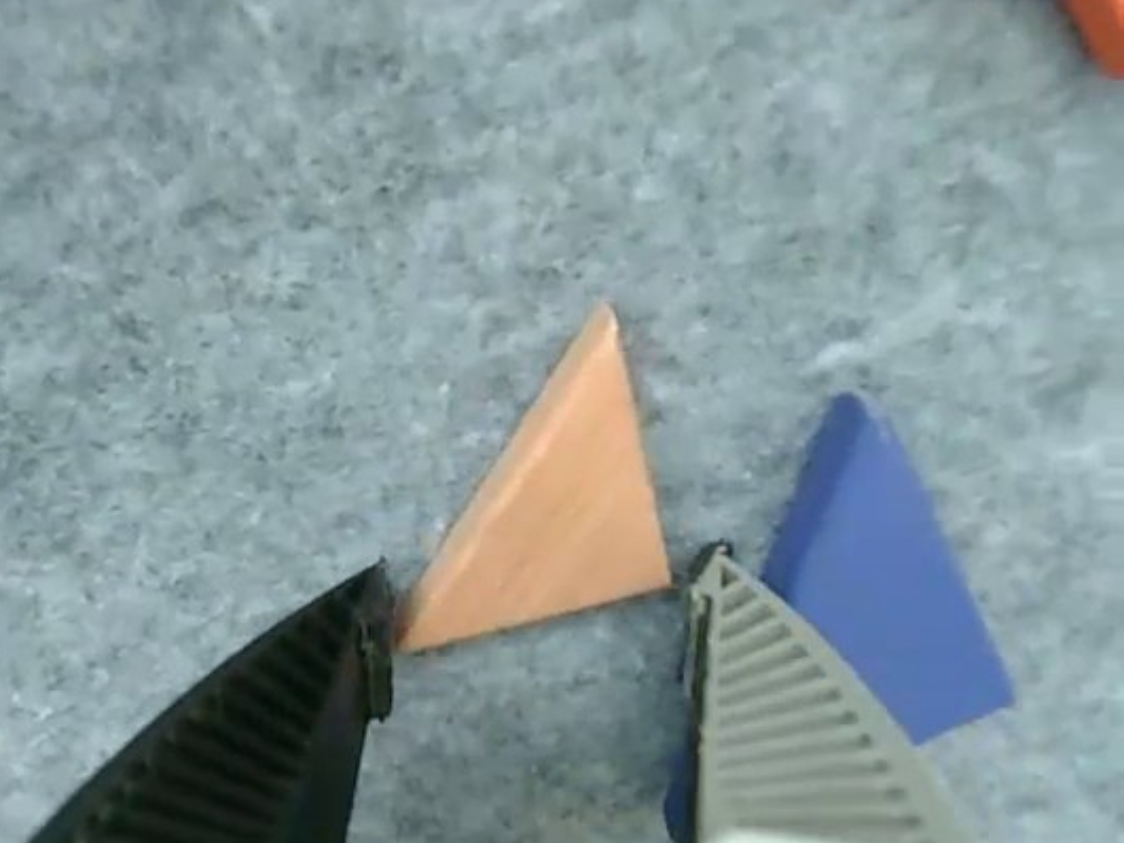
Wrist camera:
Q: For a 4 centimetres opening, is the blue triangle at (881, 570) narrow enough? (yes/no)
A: yes
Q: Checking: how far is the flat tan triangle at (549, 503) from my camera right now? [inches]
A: The flat tan triangle at (549, 503) sits about 4.2 inches away.
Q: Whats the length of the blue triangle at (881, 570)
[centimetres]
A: 3.5 centimetres.
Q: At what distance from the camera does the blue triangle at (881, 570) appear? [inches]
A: About 4.0 inches.
